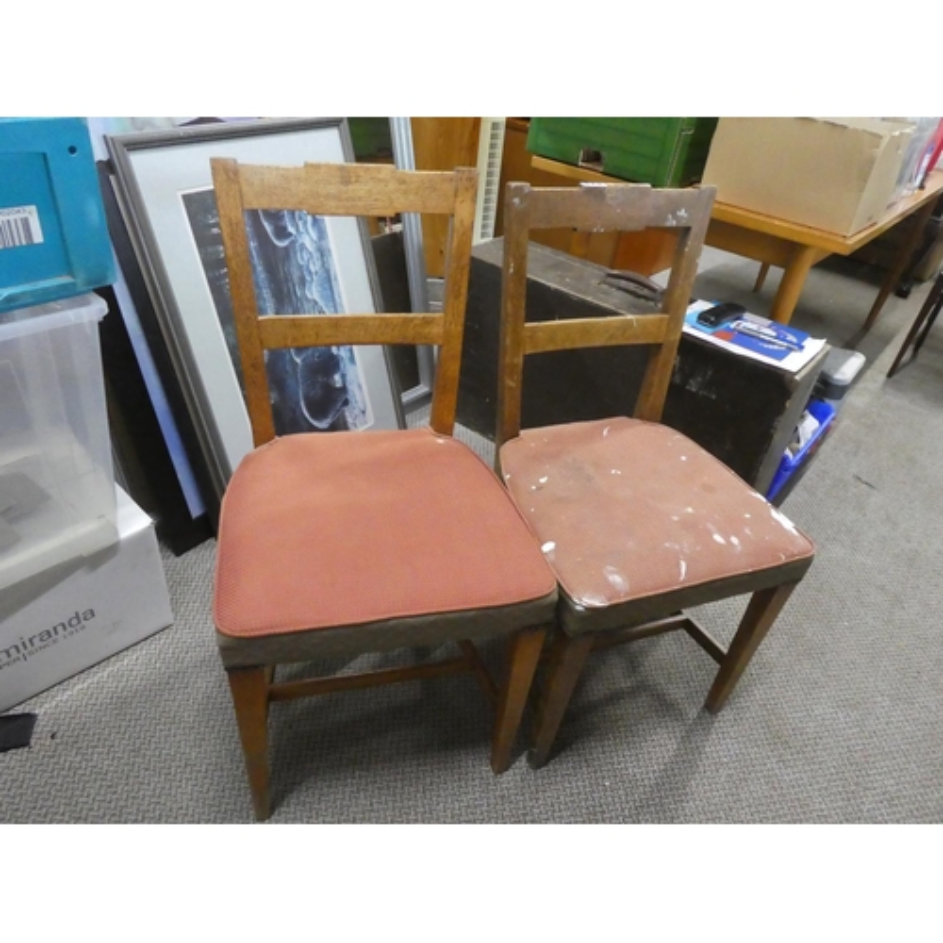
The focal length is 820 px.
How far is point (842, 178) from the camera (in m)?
1.65
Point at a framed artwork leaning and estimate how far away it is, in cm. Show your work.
Location: (280, 281)
Endpoints: (185, 127), (317, 429)
Apparent size = sqrt((317 - 185)**2 + (429 - 127)**2) = 330 px
Physical size ~ 60.7 cm
Distance from the camera = focal length * physical size / apparent size = 820 * 60.7 / 330 = 150.8 cm
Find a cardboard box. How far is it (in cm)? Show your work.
Location: (810, 168)
Endpoints: (706, 165), (898, 172)
Apparent size = sqrt((898 - 706)**2 + (172 - 165)**2) = 192 px
Physical size ~ 39.7 cm
Distance from the camera = focal length * physical size / apparent size = 820 * 39.7 / 192 = 169.6 cm
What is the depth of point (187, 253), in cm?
142.8
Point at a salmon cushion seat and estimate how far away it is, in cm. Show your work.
Location: (368, 534)
Endpoints: (217, 545), (527, 527)
Apparent size = sqrt((527 - 217)**2 + (545 - 527)**2) = 311 px
Physical size ~ 41.3 cm
Distance from the camera = focal length * physical size / apparent size = 820 * 41.3 / 311 = 108.9 cm
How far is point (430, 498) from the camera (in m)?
1.16
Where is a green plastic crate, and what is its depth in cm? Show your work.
Location: (628, 146)
Endpoints: (529, 138), (706, 153)
Apparent size = sqrt((706 - 529)**2 + (153 - 138)**2) = 178 px
Physical size ~ 40.4 cm
Distance from the camera = focal length * physical size / apparent size = 820 * 40.4 / 178 = 186.1 cm
